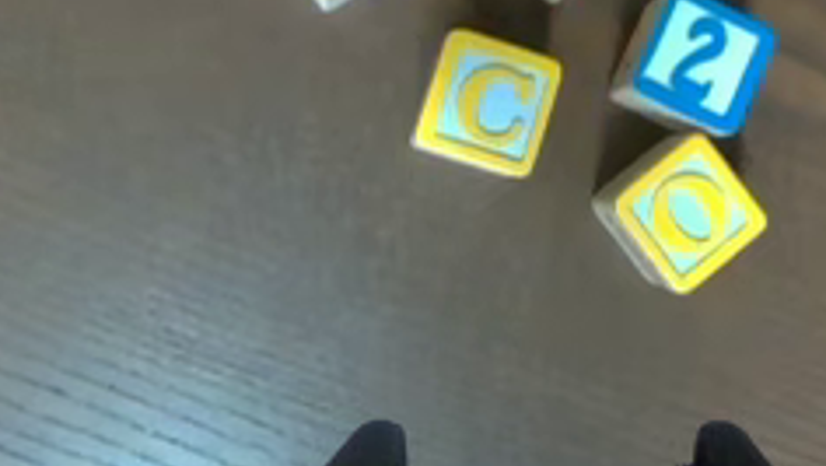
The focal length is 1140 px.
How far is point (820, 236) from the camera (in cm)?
31.8
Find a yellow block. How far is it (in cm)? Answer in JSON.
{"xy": [484, 113], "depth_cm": 27.6}
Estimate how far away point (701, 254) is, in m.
0.282
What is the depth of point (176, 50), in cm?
29.6
